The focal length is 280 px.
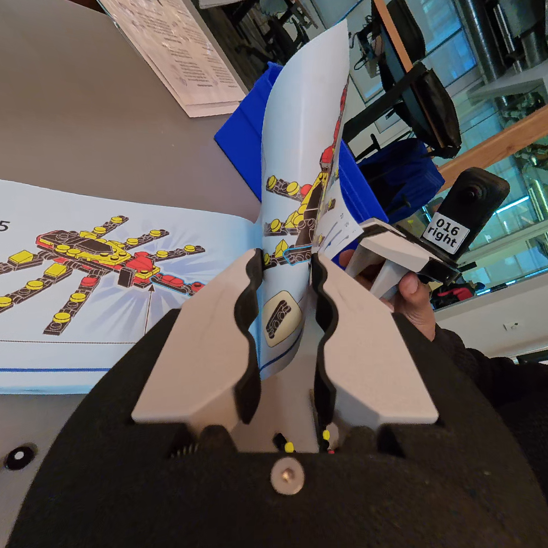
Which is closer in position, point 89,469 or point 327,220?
point 89,469

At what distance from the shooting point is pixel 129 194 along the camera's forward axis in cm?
21.7

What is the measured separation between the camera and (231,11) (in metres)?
3.275

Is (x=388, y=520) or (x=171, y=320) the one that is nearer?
(x=388, y=520)

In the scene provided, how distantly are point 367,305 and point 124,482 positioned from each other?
0.078 metres

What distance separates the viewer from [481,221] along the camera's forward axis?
26.0 cm

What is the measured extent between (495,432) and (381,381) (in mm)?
25

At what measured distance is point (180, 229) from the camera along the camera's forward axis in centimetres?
23.6

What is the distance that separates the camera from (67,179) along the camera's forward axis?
0.185 meters

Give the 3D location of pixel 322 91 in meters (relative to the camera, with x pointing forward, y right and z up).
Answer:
(0.116, 0.020, 0.073)

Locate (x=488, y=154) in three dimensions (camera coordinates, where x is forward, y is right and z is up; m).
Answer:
(2.239, 1.755, 0.973)

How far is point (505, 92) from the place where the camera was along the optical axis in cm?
389.3

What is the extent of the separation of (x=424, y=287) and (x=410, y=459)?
0.734 ft

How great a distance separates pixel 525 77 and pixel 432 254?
5150 mm

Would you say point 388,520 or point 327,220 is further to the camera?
point 327,220

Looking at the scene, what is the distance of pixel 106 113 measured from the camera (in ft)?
0.773

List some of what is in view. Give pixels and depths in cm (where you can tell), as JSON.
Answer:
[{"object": "small black ring", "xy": [20, 456]}, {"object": "instruction booklet", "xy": [63, 273], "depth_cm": 15.6}, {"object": "grey table", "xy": [45, 108], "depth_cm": 19.6}, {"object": "blue bin", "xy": [243, 133], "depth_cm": 33.5}]

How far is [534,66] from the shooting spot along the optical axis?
367.4 centimetres
